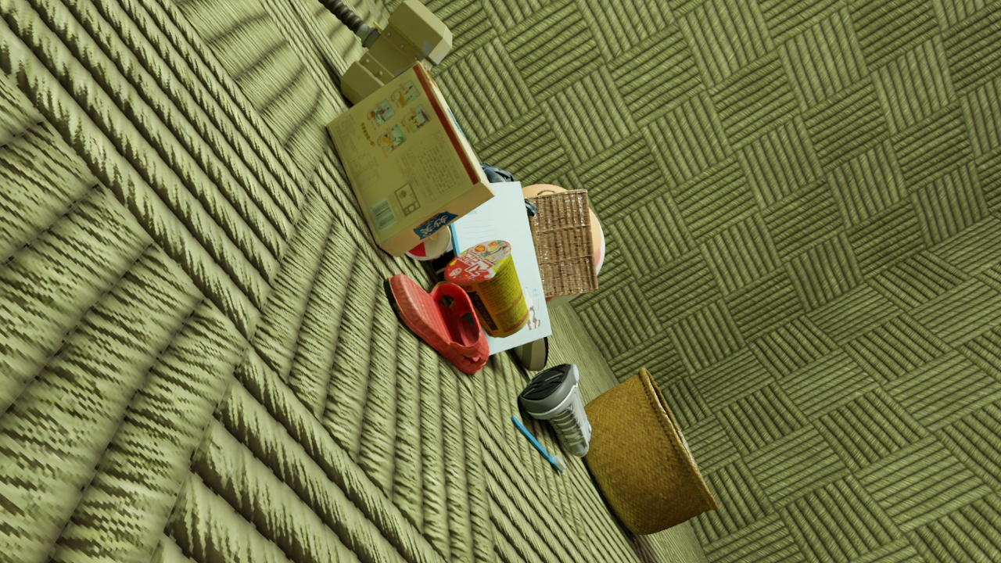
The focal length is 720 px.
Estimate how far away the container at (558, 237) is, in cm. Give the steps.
Edges: (556, 193), (572, 295)
Physical span across the line of sight: about 19.3 cm
Apparent span = sqrt((572 - 556)^2 + (295 - 193)^2) = 103 px
Depth = focal length * physical span / apparent span = 720 * 19.3 / 103 = 134.9 cm
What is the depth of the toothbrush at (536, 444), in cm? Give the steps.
Edges: (510, 416), (564, 470)
Physical span across the line of sight: about 11.5 cm
Apparent span = sqrt((564 - 510)^2 + (470 - 416)^2) = 76 px
Depth = focal length * physical span / apparent span = 720 * 11.5 / 76 = 108.9 cm
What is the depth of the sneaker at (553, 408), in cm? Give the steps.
Edges: (557, 365), (578, 457)
Physical span across the line of sight: about 16.0 cm
Apparent span = sqrt((578 - 557)^2 + (457 - 365)^2) = 94 px
Depth = focal length * physical span / apparent span = 720 * 16.0 / 94 = 122.6 cm
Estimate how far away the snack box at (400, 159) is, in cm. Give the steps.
Edges: (370, 93), (444, 227)
Physical span across the line of sight: about 19.5 cm
Apparent span = sqrt((444 - 370)^2 + (227 - 93)^2) = 153 px
Depth = focal length * physical span / apparent span = 720 * 19.5 / 153 = 91.8 cm
